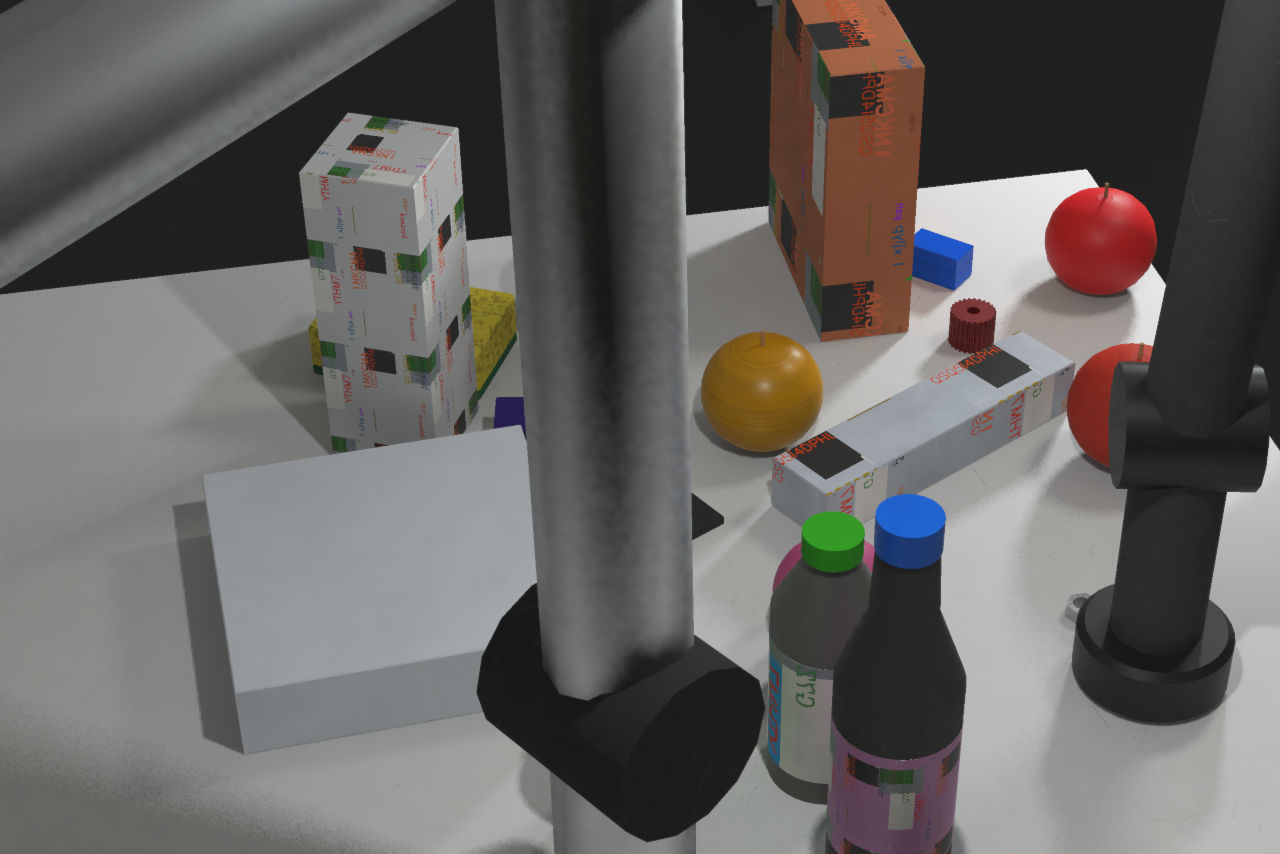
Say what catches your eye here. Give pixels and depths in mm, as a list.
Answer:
- bottle [898, 699]: 1020 mm

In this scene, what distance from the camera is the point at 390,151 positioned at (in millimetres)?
1308

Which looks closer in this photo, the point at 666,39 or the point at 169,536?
the point at 666,39

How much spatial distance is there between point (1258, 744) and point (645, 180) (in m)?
0.58

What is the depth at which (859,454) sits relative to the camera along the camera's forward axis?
134.8cm

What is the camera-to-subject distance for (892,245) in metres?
1.47

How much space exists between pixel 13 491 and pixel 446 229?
310 millimetres

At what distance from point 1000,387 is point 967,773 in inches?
11.60

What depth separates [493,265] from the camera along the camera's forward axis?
158.4cm

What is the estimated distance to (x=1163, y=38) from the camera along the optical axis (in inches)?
150.35

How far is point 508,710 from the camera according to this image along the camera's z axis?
959 millimetres

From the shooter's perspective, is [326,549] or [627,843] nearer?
[627,843]

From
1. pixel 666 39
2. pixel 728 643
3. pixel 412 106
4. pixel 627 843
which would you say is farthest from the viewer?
pixel 412 106

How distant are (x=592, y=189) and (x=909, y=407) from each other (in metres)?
0.63

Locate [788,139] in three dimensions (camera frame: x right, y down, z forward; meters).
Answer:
(0.098, -0.189, 1.525)

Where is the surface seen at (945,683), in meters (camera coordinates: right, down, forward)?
(0.135, 0.113, 1.025)

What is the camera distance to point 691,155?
3.54 meters

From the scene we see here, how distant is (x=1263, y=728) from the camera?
1212 mm
